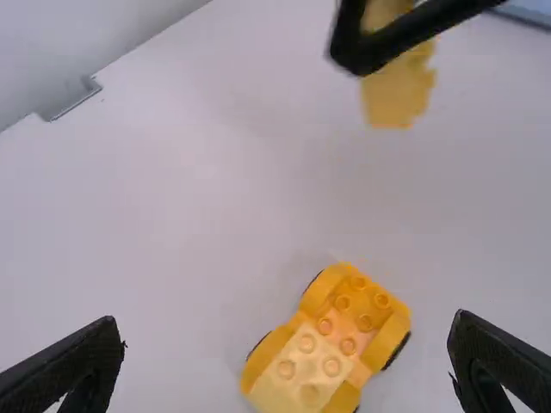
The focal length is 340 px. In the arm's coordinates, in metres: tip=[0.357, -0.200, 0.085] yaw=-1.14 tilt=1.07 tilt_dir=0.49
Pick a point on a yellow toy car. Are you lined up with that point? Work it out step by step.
Yellow toy car: pixel (347, 331)
Where the gripper would land, going straight down: (302, 377)
Gap right in the image ≈ 0.025 m
Gap up in the image ≈ 0.025 m
Image right, in the arm's axes = (cos(yaw), sin(yaw)) = (cos(-1.14), sin(-1.14)) = (0.418, -0.909)
Image up, in the arm's axes = (-sin(yaw), cos(yaw)) = (0.909, 0.418)
Move = gap right × image right + gap up × image up = 0.025 × (0.418, -0.909) + 0.025 × (0.909, 0.418) = (0.033, -0.012) m
Target = tip + move = (0.357, -0.200) + (0.033, -0.012) = (0.390, -0.212) m
Distance to move = √(0.033² + (-0.012)²) = 0.035 m
Lined up (within 0.02 m)? 0.035 ≥ 0.02, so no
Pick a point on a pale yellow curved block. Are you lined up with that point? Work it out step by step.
Pale yellow curved block: pixel (397, 90)
Where the gripper would land, going straight down: (302, 377)
Gap right in the image ≈ 0.045 m
Gap up in the image ≈ 0.084 m
Image right, in the arm's axes = (cos(yaw), sin(yaw)) = (cos(-1.14), sin(-1.14)) = (0.418, -0.909)
Image up, in the arm's axes = (-sin(yaw), cos(yaw)) = (0.909, 0.418)
Move = gap right × image right + gap up × image up = 0.045 × (0.418, -0.909) + 0.084 × (0.909, 0.418) = (0.095, -0.006) m
Target = tip + move = (0.357, -0.200) + (0.095, -0.006) = (0.452, -0.206) m
Distance to move = √(0.095² + (-0.006)²) = 0.095 m
Lined up (within 0.02 m)? 0.095 ≥ 0.02, so no
